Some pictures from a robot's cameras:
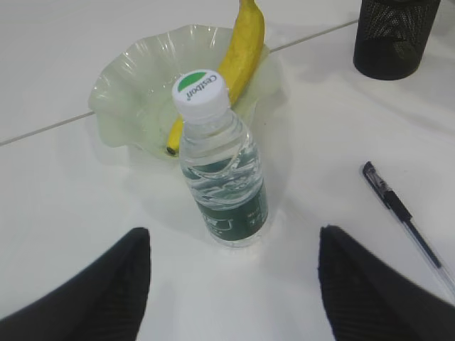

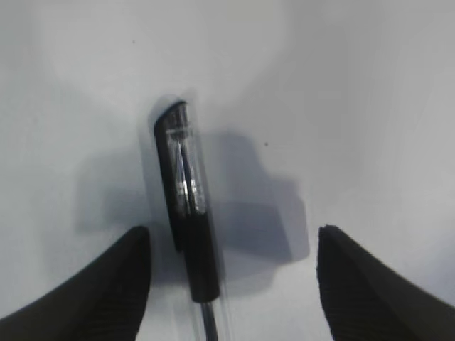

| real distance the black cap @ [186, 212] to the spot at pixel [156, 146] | 2.4 cm |
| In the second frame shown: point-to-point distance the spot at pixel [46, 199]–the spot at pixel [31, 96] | 3.4 cm |
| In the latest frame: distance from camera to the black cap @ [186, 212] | 11.5 cm |
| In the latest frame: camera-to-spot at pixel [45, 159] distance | 11.4 cm |
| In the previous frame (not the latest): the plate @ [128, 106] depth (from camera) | 44.0 cm |
